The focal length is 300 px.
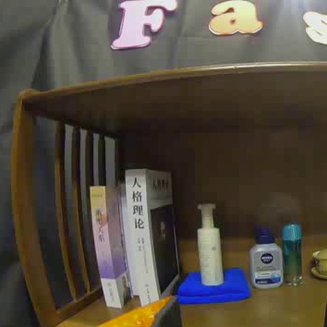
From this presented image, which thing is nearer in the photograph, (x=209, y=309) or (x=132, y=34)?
(x=209, y=309)

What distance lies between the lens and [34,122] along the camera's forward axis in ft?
1.381

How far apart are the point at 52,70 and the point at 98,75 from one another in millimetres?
224

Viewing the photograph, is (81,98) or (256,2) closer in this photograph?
(81,98)

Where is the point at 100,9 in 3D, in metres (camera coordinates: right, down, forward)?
(-0.401, -0.902, 1.378)

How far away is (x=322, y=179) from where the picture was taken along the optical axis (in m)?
0.578

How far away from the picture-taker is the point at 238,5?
1.338 metres

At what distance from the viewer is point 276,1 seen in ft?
4.297

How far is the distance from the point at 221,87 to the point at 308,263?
466 mm

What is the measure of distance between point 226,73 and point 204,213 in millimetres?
313

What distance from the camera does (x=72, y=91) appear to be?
1.249 feet

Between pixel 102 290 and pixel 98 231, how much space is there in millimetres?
154

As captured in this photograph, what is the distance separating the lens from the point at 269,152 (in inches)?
24.32

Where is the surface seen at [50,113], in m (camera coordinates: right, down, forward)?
(-0.188, -0.090, 0.463)

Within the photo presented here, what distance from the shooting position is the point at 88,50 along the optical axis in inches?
52.70

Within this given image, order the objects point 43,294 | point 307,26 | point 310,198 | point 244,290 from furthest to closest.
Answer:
point 307,26 > point 310,198 > point 244,290 > point 43,294

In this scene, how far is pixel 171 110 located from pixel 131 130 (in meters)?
0.168

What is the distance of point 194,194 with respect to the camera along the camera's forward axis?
2.136 ft

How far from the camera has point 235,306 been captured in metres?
0.435

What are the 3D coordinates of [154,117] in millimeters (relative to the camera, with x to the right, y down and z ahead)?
(-18, -90, 515)

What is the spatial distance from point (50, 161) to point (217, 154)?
2.107 ft

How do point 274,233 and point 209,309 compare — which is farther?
point 274,233

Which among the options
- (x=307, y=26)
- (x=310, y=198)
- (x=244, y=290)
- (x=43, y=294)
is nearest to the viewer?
(x=43, y=294)
